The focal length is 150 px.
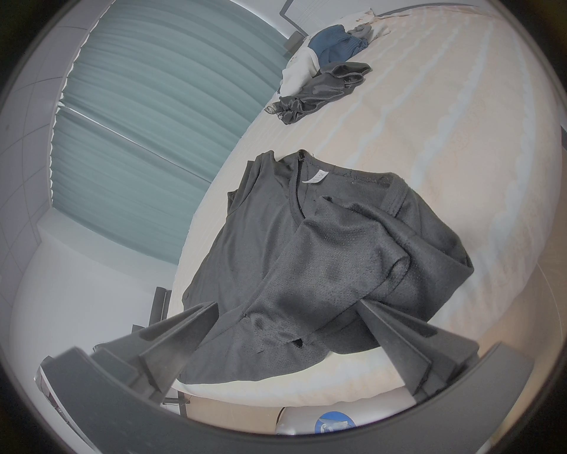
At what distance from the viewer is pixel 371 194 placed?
12.0cm

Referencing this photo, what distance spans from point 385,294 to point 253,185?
12.52 inches

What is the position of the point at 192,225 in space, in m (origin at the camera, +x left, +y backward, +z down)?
(0.788, -1.218, -0.009)

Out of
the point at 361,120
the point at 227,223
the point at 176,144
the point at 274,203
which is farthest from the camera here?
the point at 176,144

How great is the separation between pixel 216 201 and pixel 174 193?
4.409 feet

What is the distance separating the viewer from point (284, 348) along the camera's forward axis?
11.4 centimetres

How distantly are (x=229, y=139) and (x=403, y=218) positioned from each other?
5.577 feet

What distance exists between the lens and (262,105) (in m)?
1.263

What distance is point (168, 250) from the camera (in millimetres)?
2051

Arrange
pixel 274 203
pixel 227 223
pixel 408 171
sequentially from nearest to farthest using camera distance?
pixel 408 171 → pixel 274 203 → pixel 227 223

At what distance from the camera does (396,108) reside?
5.00 inches

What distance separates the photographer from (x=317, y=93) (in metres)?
0.250

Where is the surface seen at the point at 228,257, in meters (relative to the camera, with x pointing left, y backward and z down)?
(0.108, -0.292, 0.059)

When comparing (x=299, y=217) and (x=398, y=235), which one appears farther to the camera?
(x=299, y=217)

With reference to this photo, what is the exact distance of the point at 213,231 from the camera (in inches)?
19.96

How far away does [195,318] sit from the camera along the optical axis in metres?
0.066

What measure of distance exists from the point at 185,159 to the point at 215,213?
128.2 centimetres

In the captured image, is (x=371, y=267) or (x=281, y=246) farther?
(x=281, y=246)

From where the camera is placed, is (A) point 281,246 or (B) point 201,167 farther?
(B) point 201,167

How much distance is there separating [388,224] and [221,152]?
67.96 inches

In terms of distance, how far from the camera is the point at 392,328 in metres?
0.053

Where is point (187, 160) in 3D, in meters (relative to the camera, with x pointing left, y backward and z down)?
(1.018, -1.400, -0.707)

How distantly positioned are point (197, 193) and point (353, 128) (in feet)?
6.124
